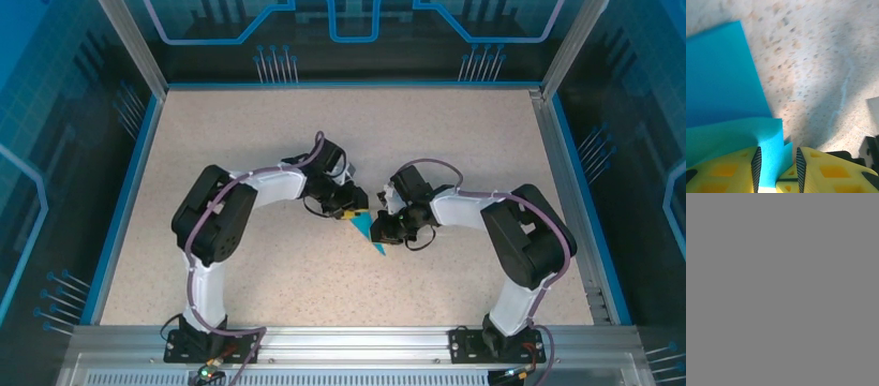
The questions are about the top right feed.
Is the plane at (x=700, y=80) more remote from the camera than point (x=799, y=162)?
no
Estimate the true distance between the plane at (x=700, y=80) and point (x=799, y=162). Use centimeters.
My estimate is 6.3 centimeters.
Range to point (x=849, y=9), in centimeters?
The depth is 12.3 centimeters.
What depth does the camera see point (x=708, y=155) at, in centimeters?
Point (x=708, y=155) sits about 7.0 centimeters away.
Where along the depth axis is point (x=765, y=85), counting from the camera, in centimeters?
I'd say 9.3 centimeters.
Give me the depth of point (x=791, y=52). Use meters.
I'd say 0.097 meters.
